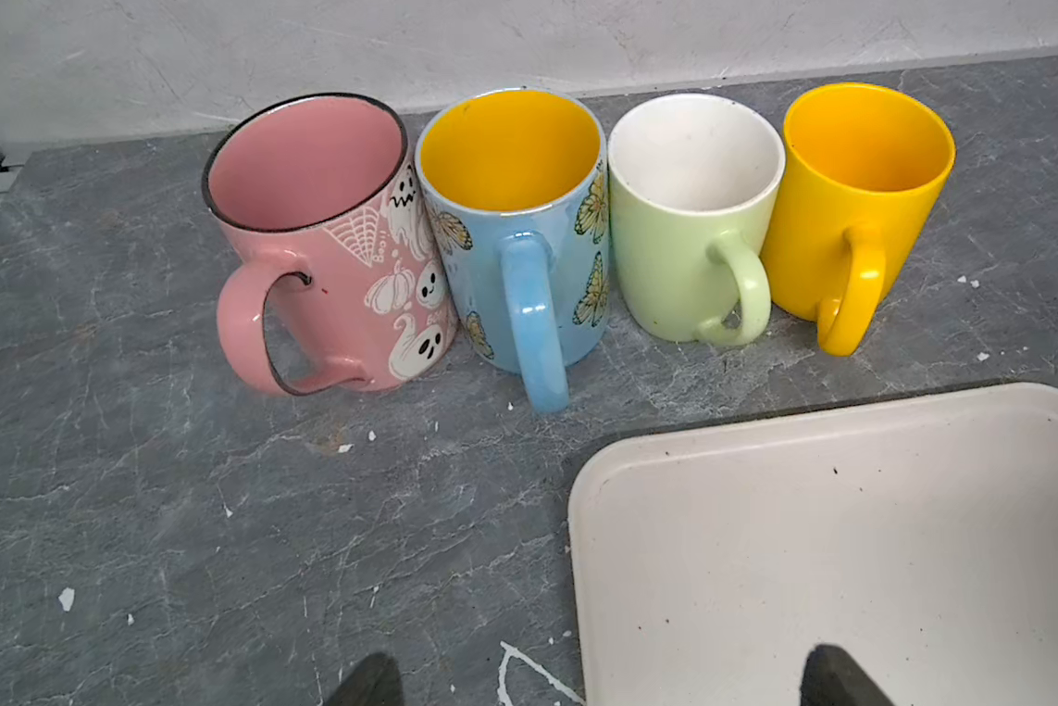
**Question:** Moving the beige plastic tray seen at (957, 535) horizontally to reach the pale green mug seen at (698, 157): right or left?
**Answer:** left

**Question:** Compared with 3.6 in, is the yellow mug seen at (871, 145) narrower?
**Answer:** yep

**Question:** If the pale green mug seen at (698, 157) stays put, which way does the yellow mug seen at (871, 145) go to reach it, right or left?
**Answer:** left

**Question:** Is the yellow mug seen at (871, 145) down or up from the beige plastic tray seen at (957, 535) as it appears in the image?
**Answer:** up

